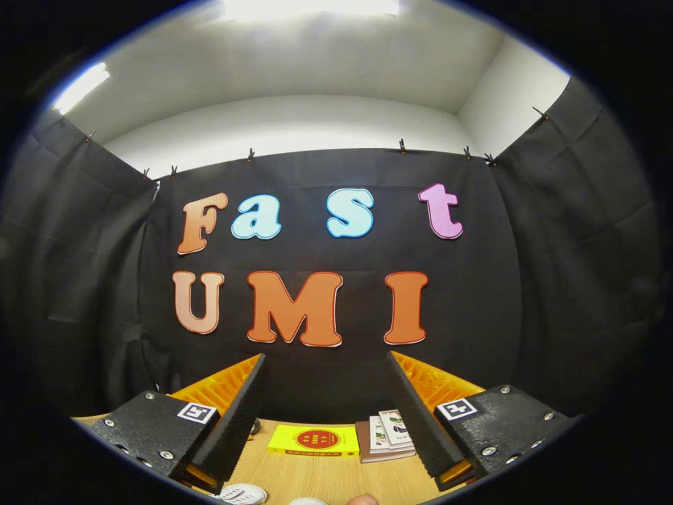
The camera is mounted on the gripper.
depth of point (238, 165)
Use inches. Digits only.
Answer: 42.9
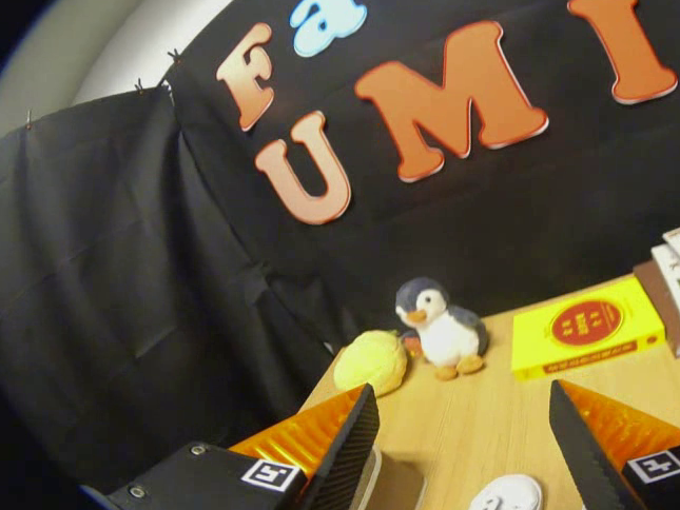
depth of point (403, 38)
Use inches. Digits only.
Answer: 24.8
